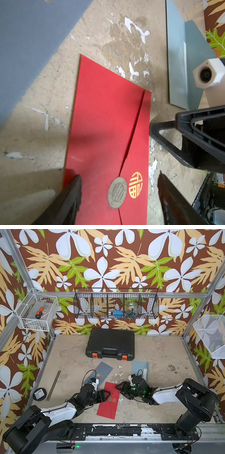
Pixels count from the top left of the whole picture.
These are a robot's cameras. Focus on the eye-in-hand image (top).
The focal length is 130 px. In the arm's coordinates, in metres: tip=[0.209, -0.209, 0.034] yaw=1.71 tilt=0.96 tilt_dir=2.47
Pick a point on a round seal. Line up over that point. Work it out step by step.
Round seal: at (117, 192)
Going straight down, the gripper lands at: (101, 174)
Error right in the image: about 0.019 m
Error up in the image: about -0.021 m
Image right, in the arm's axes = (cos(yaw), sin(yaw)) = (cos(1.71), sin(1.71)) = (-0.139, 0.990)
Image up, in the arm's axes = (-sin(yaw), cos(yaw)) = (-0.990, -0.139)
Move = error right * image right + error up * image up = 0.019 * (-0.139, 0.990) + (-0.021) * (-0.990, -0.139) = (0.018, 0.022) m
Target = tip + move = (0.209, -0.209) + (0.018, 0.022) = (0.227, -0.187) m
Length of the move = sqrt(0.018^2 + 0.022^2) = 0.028 m
Lined up before the move (within 0.02 m)? 0.028 >= 0.02, so no
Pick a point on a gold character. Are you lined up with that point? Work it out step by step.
Gold character: at (135, 185)
Going straight down, the gripper lands at: (101, 174)
Error right in the image: about 0.047 m
Error up in the image: about -0.023 m
Image right, in the arm's axes = (cos(yaw), sin(yaw)) = (cos(1.71), sin(1.71)) = (-0.139, 0.990)
Image up, in the arm's axes = (-sin(yaw), cos(yaw)) = (-0.990, -0.139)
Move = error right * image right + error up * image up = 0.047 * (-0.139, 0.990) + (-0.023) * (-0.990, -0.139) = (0.016, 0.050) m
Target = tip + move = (0.209, -0.209) + (0.016, 0.050) = (0.225, -0.159) m
Length of the move = sqrt(0.016^2 + 0.050^2) = 0.052 m
Lined up (within 0.02 m)? 0.052 >= 0.02, so no
